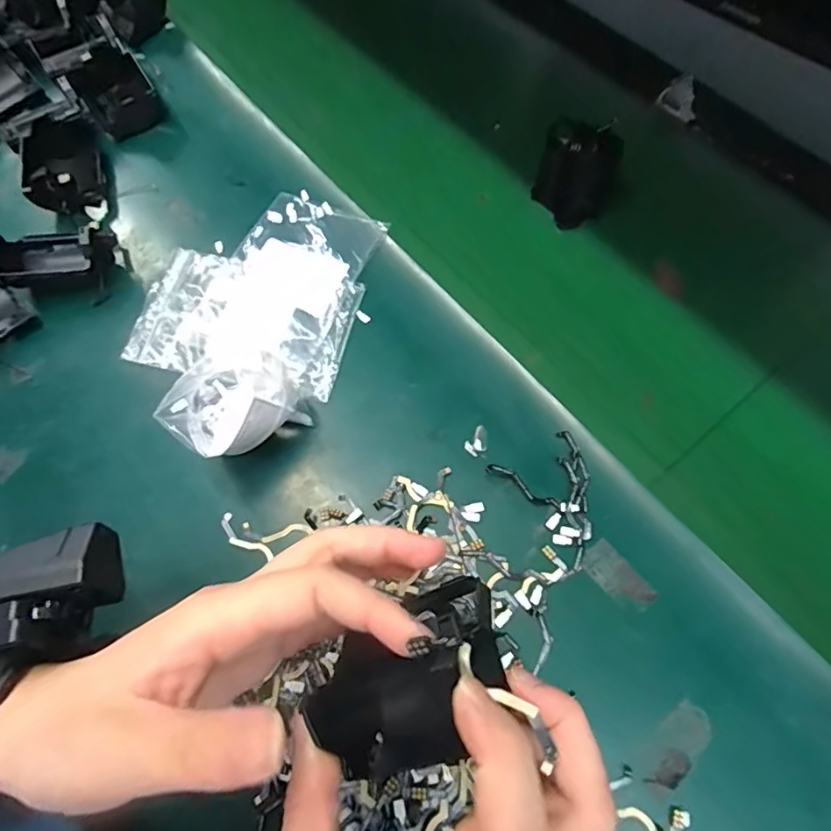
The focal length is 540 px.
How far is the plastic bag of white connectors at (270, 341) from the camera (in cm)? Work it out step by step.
Edge pixels: (305, 193), (202, 457)
Physical size ≈ 19.3 cm
Apparent size = sqrt((305 - 202)^2 + (457 - 193)^2) = 283 px
Depth = focal length * physical size / apparent size = 540 * 19.3 / 283 = 36.8 cm
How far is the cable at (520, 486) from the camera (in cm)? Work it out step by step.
Edge pixels: (489, 464), (557, 508)
Physical size ≈ 5.0 cm
Apparent size = sqrt((557 - 489)^2 + (508 - 464)^2) = 81 px
Depth = focal length * physical size / apparent size = 540 * 5.0 / 81 = 33.3 cm
